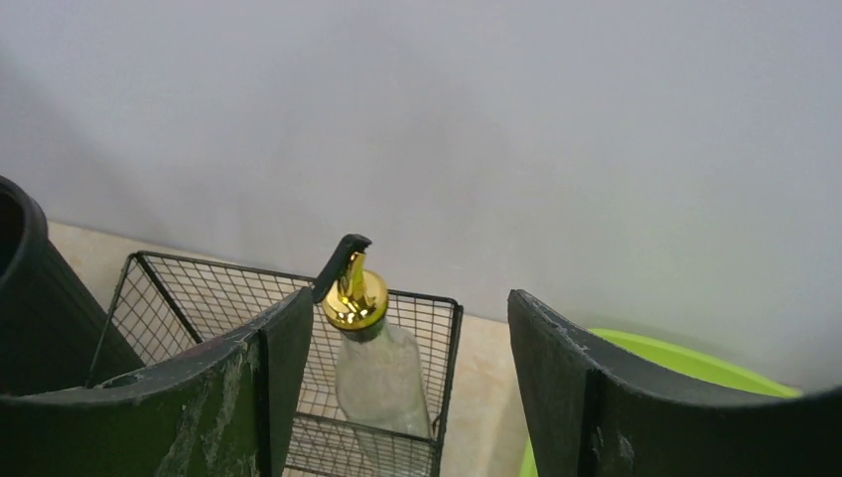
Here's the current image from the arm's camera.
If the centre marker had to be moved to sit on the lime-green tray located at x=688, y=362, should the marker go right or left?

right

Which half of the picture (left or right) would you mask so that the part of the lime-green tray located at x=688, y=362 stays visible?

left

